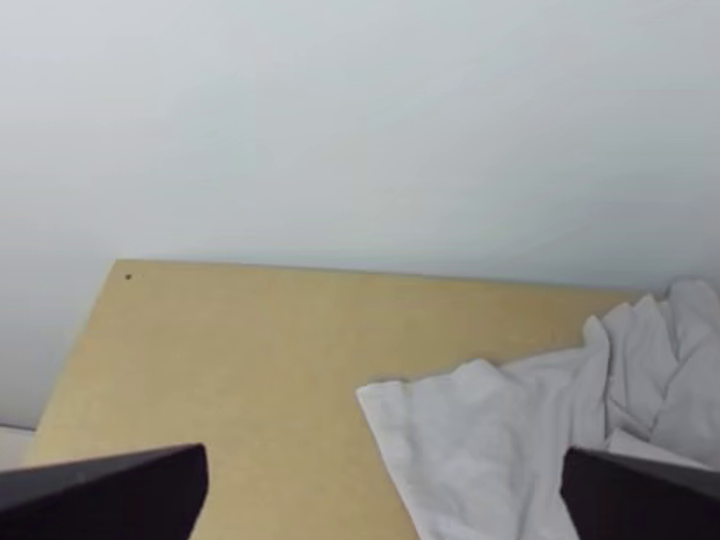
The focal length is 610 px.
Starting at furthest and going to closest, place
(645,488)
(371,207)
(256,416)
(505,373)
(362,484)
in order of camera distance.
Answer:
(371,207) → (505,373) → (256,416) → (362,484) → (645,488)

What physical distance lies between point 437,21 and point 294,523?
1.302 ft

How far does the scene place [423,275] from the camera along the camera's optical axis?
2.054ft

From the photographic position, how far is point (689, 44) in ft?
1.48

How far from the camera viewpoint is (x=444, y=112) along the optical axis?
1.673 ft

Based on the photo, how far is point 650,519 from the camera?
72mm

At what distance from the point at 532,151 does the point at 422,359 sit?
0.21m

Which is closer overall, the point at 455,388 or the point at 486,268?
the point at 455,388

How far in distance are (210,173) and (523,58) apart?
0.30m

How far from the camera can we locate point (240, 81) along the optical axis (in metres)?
0.49

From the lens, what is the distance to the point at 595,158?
535 mm

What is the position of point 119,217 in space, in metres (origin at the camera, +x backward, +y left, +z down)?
(-0.581, 0.244, -0.055)

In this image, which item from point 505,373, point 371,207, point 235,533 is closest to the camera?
point 235,533

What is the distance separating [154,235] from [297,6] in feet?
0.91

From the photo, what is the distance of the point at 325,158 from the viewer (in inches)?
21.26

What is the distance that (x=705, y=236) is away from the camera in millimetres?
588

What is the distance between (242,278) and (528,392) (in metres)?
0.29

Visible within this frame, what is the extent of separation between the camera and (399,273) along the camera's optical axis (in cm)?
62.5

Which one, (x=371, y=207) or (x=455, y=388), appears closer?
(x=455, y=388)

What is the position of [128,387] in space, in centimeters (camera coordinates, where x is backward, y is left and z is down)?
(-48.0, 19.7, 9.7)

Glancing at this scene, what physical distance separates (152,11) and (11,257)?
13.61 inches

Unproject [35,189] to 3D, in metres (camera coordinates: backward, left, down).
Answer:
(-0.556, 0.334, -0.086)

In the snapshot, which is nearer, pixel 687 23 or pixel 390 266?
pixel 687 23
